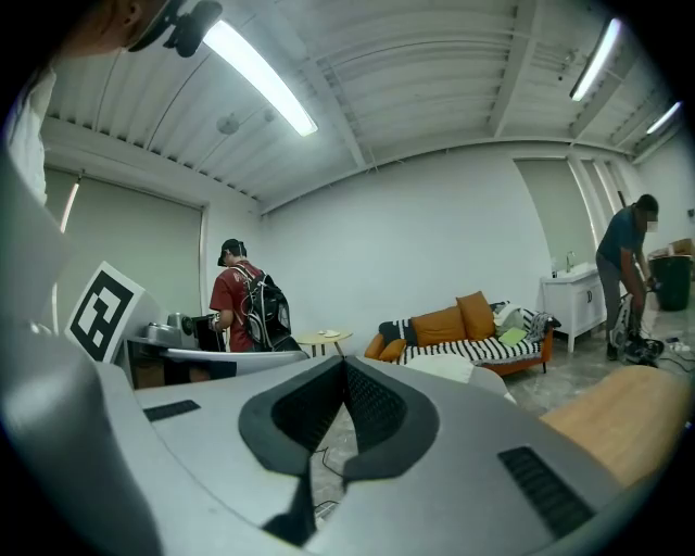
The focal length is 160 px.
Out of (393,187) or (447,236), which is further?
(393,187)

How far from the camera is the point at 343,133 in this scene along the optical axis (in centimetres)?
146.5

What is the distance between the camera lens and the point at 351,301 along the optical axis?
2125 millimetres

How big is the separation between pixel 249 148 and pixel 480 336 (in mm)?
3277

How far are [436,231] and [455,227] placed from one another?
0.250 m

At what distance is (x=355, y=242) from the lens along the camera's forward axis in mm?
2173

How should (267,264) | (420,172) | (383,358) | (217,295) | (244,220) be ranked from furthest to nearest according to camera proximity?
(267,264) > (244,220) > (420,172) > (383,358) > (217,295)

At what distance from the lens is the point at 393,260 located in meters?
1.974

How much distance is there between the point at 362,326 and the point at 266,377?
2086 millimetres

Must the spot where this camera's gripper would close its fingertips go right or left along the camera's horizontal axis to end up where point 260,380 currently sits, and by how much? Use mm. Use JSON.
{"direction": "left", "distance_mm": 36}

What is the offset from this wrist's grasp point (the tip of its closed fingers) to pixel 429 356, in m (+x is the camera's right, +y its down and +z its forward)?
(0.593, 0.531, 0.894)

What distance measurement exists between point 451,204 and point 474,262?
2.492 ft

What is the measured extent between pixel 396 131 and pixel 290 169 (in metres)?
1.534

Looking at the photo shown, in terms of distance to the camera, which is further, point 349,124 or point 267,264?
point 267,264

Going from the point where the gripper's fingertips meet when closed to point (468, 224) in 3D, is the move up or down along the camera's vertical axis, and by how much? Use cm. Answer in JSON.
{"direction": "up", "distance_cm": 64.3}

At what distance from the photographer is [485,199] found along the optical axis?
1583 millimetres

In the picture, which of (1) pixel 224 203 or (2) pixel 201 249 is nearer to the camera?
(2) pixel 201 249

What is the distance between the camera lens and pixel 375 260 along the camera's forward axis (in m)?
2.060

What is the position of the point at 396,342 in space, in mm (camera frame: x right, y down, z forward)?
(519, 703, 1547)

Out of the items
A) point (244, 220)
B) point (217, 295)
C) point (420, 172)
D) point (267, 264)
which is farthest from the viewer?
point (267, 264)

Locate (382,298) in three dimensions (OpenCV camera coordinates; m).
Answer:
(0.459, 0.308, 1.982)

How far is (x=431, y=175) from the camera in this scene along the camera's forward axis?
1.855 m

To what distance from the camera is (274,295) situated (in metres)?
1.012

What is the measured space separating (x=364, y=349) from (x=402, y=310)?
70.7 cm

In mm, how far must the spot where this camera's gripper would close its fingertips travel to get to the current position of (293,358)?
33

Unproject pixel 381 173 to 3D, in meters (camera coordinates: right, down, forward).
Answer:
(0.517, -1.430, 2.109)

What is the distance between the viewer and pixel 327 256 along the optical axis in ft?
7.571
